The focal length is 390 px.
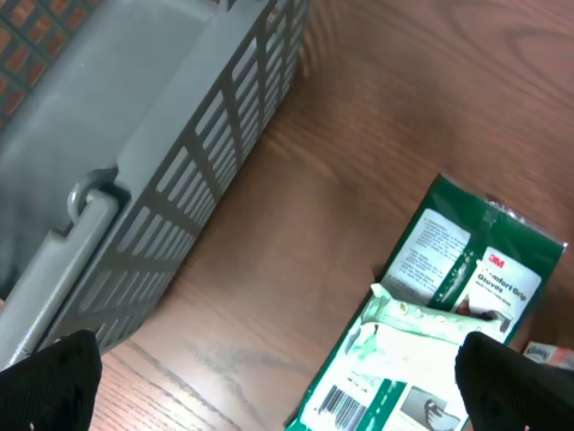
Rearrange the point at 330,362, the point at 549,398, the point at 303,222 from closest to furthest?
the point at 549,398, the point at 330,362, the point at 303,222

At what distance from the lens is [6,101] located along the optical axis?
385 millimetres

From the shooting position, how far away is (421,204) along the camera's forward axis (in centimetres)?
40.7

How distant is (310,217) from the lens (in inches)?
16.02

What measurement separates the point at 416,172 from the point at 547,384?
1.210 ft

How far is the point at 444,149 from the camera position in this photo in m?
0.423

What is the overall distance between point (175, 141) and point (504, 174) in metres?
0.387

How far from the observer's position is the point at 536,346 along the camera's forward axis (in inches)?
14.66

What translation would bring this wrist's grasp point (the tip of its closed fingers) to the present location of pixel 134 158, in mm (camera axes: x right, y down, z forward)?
(-51, -54, 44)

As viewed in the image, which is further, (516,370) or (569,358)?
(569,358)

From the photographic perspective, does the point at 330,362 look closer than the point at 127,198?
No

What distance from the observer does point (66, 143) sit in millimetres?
400

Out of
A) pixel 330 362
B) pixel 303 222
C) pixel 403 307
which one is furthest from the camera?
pixel 303 222

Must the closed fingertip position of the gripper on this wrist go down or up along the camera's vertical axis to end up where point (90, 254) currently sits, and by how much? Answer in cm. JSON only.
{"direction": "up", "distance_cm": 2.0}

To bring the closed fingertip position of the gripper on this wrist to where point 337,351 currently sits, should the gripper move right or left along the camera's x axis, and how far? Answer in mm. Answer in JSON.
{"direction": "right", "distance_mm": 53}

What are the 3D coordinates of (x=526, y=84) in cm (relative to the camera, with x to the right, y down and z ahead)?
(26.8, -14.6, 43.9)

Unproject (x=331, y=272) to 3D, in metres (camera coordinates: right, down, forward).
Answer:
(0.045, 0.057, 0.396)

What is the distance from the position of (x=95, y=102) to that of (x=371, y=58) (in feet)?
1.016

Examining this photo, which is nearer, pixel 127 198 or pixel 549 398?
pixel 549 398

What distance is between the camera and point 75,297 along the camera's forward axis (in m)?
0.142

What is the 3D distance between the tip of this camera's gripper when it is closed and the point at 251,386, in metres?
0.309

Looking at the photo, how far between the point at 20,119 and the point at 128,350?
268 mm

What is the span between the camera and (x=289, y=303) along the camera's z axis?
15.33 inches

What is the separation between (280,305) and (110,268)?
0.233 metres

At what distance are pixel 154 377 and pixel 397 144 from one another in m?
0.346

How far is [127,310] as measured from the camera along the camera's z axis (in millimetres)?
258

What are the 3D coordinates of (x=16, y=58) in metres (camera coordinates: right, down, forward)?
(-0.268, -0.156, 0.372)
